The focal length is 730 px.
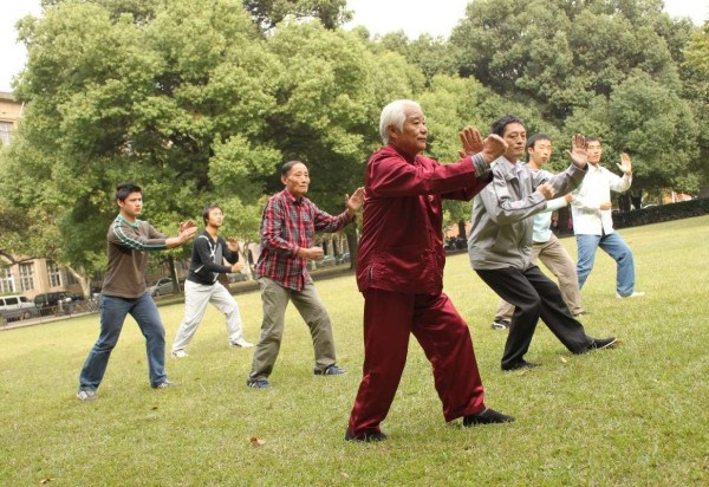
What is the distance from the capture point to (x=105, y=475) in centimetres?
489

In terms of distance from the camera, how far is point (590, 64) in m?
49.7

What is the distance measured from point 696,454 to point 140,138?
103 ft

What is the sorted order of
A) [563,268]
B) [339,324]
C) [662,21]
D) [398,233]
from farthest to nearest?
[662,21]
[339,324]
[563,268]
[398,233]

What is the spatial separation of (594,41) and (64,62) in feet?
112

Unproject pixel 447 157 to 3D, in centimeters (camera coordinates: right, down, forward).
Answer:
(502, -464, 3959)

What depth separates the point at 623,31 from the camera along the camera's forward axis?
49062mm

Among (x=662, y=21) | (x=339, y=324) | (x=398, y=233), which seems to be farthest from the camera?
(x=662, y=21)

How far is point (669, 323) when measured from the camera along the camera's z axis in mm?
7488

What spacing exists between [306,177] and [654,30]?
50.4 meters

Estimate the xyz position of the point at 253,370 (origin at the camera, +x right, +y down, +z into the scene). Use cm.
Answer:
(-106, 133, 764)

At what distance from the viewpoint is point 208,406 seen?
22.6 ft

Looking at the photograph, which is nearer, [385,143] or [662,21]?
[385,143]

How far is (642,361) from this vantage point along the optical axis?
591 centimetres

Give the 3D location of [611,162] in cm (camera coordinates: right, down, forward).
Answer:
(1650, -520, 4694)

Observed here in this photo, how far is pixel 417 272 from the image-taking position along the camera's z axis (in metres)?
4.82

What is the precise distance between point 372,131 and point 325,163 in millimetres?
2977

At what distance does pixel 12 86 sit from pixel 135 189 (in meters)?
28.4

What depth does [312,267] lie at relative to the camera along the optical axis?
214 ft

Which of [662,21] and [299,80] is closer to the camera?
[299,80]

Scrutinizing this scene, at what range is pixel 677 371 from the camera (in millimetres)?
5387

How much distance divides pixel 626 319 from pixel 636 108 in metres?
42.0

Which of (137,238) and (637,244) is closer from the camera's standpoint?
(137,238)
